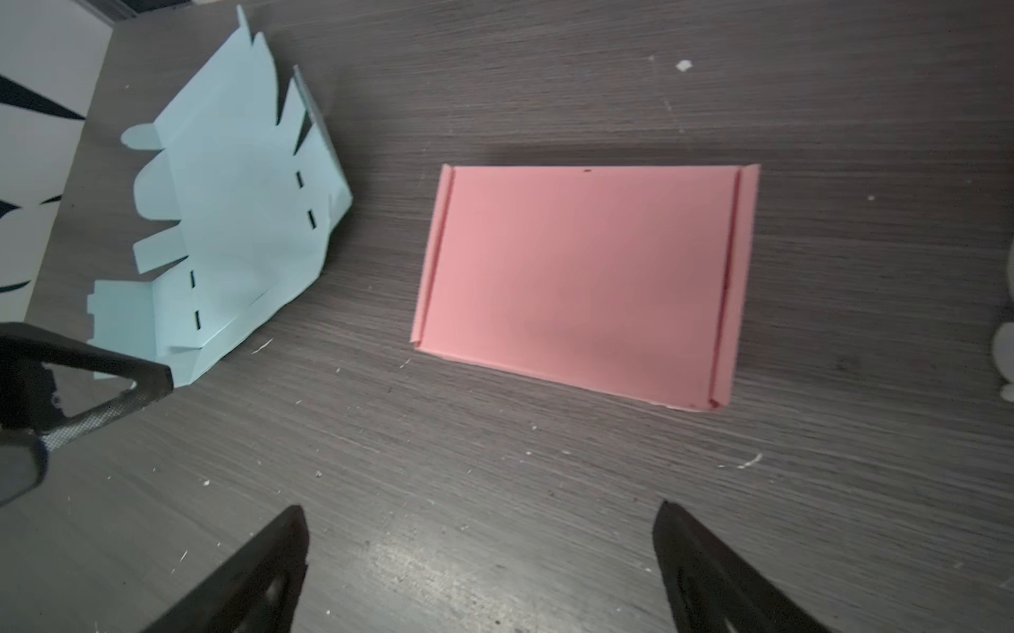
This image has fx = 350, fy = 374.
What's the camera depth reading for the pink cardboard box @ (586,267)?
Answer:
The pink cardboard box @ (586,267) has a depth from the camera of 0.173 m.
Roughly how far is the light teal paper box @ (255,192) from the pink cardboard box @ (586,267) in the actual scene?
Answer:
The estimated distance from the pink cardboard box @ (586,267) to the light teal paper box @ (255,192) is 0.336 m.
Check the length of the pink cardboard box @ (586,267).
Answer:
The longest visible dimension of the pink cardboard box @ (586,267) is 0.156 m.
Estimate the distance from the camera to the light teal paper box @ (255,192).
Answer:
The depth of the light teal paper box @ (255,192) is 0.345 m.
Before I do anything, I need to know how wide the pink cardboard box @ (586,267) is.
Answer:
Measured across, the pink cardboard box @ (586,267) comes to 0.102 m.
